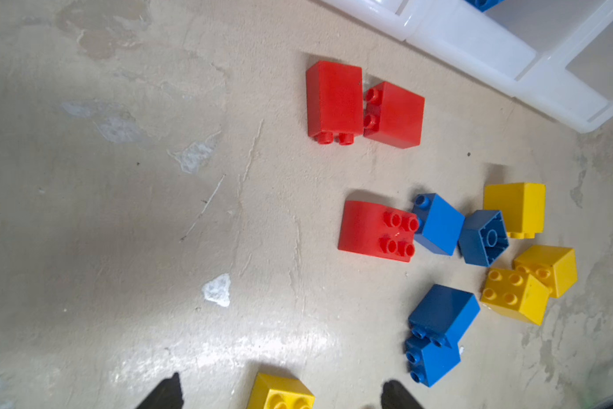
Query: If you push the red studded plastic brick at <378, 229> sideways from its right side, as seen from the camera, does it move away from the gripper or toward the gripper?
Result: Toward the gripper.
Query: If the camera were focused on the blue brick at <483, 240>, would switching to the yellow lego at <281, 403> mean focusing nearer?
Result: Yes.
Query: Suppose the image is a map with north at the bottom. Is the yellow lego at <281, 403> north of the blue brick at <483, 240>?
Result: Yes.
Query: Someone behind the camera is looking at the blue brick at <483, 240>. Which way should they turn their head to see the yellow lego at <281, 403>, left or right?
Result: Left.
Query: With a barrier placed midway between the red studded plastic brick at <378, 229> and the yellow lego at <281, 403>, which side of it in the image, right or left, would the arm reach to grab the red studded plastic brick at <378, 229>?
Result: Right.
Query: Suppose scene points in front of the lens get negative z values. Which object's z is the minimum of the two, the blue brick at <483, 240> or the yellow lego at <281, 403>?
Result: The blue brick.
